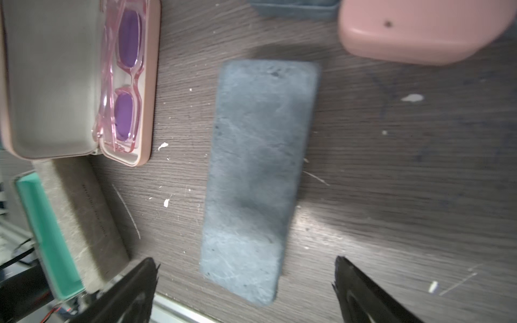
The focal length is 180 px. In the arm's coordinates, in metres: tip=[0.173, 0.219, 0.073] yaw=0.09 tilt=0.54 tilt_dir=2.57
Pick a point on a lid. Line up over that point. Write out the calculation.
Lid: pixel (51, 97)
Going straight down, the gripper lands at: (270, 238)
Gap right in the picture ≈ -0.215 m
Gap up in the picture ≈ 0.095 m
Picture right, in the arm's axes = (cos(yaw), sin(yaw)) = (cos(0.09), sin(0.09)) = (0.996, 0.090)
Picture up, in the arm's axes = (-sin(yaw), cos(yaw)) = (-0.090, 0.996)
Move = gap right × picture right + gap up × picture up = -0.215 × (0.996, 0.090) + 0.095 × (-0.090, 0.996) = (-0.223, 0.075) m
New position = tip + move = (0.173, 0.219) + (-0.223, 0.075) = (-0.050, 0.294) m
Length of the move = √((-0.223)² + 0.075²) = 0.235 m
Lined up before moving (within 0.02 m)? 0.235 ≥ 0.02, so no
